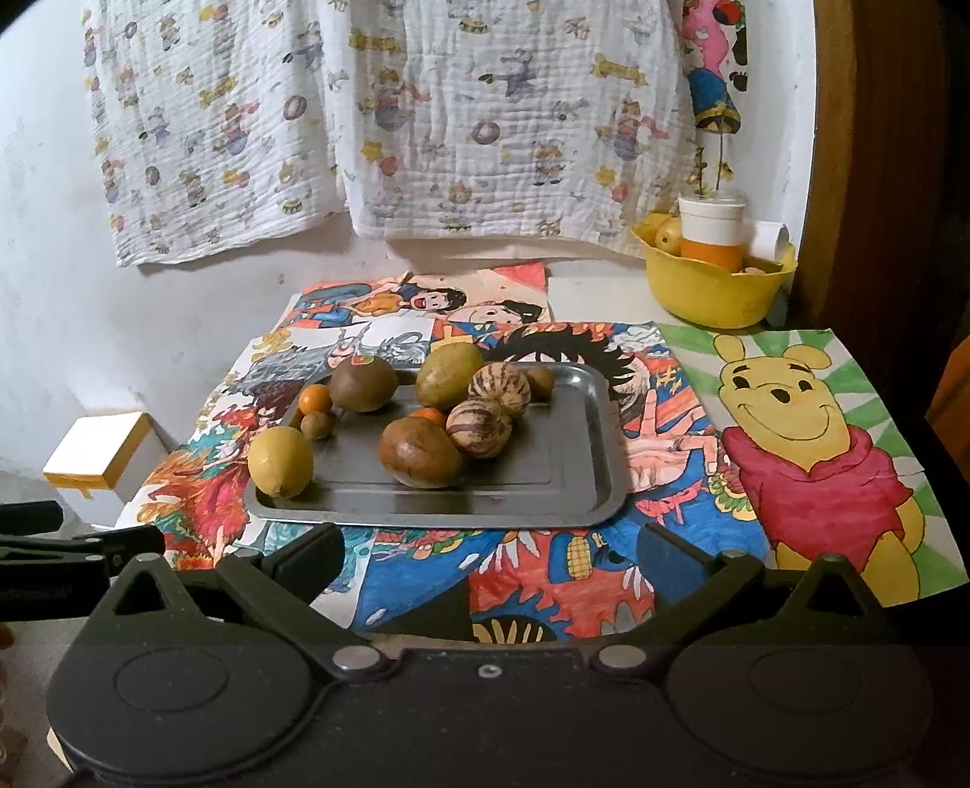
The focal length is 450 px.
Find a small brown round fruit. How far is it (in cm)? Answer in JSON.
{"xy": [416, 450], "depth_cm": 32.7}
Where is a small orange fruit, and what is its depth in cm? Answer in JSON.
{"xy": [314, 397], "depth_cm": 41.3}
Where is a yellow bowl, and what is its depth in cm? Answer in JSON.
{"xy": [698, 291], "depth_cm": 45.7}
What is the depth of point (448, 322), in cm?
52.9
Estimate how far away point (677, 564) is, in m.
0.103
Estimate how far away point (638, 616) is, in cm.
24.1
